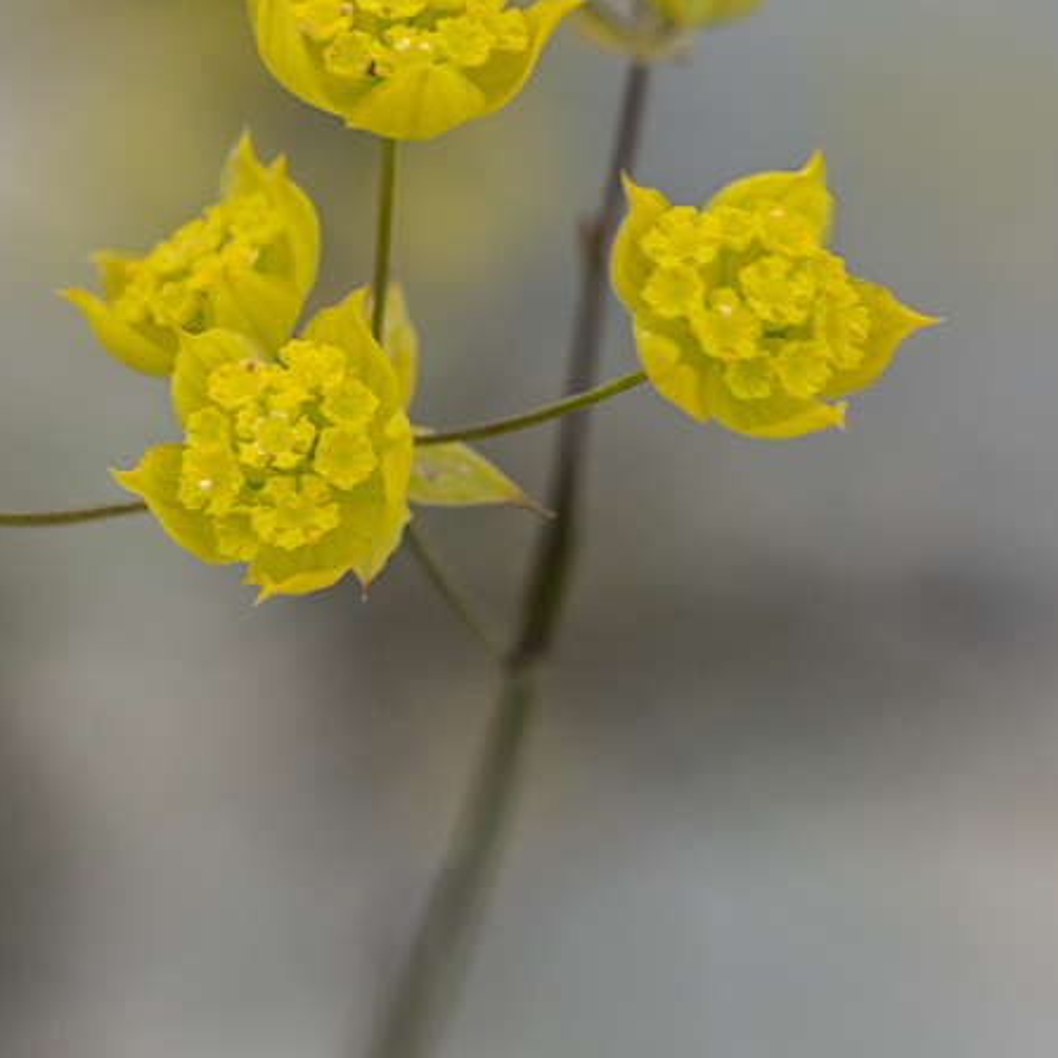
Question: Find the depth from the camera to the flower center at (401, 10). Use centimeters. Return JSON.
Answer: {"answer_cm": 7.7}

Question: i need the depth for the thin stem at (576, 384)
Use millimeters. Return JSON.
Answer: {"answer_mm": 87}

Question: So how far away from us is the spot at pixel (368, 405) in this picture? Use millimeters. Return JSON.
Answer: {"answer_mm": 74}

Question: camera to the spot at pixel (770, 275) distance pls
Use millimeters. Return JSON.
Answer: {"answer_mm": 75}

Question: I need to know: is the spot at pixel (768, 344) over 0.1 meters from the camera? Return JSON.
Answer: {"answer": false}

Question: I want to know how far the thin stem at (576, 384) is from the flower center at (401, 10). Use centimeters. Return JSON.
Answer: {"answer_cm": 1.8}

